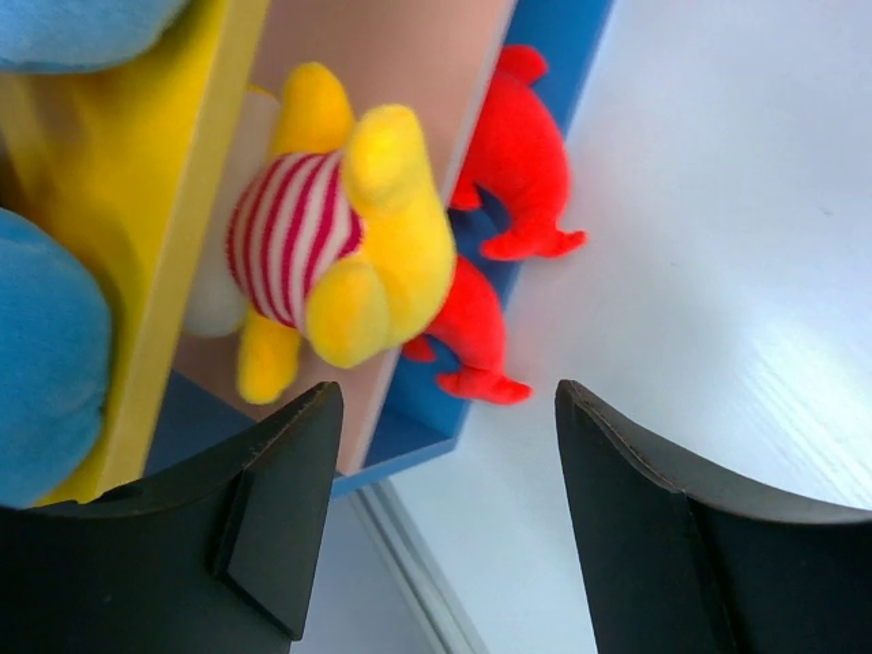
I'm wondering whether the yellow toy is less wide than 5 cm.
No

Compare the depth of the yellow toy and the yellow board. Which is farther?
The yellow toy

